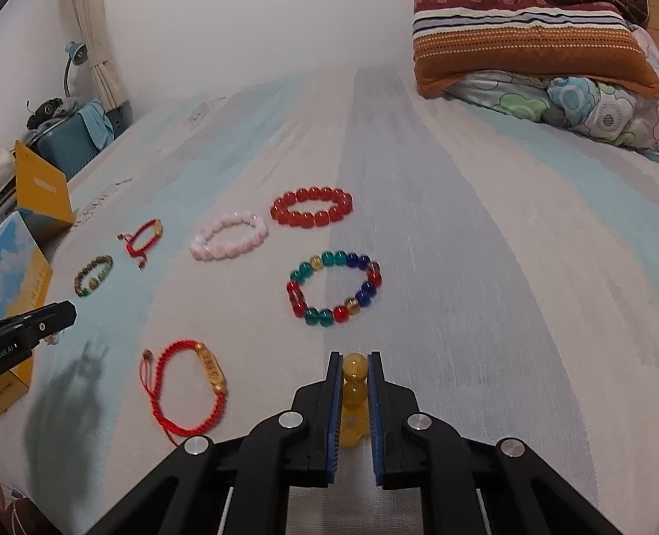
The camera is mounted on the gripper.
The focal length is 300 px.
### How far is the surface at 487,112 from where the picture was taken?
59.3 cm

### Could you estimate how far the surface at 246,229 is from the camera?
28.1 cm

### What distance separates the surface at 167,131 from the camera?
83.3 cm

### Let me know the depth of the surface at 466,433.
12.4 cm

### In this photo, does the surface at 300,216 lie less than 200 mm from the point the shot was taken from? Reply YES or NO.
NO

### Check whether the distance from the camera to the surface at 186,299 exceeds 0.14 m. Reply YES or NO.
YES

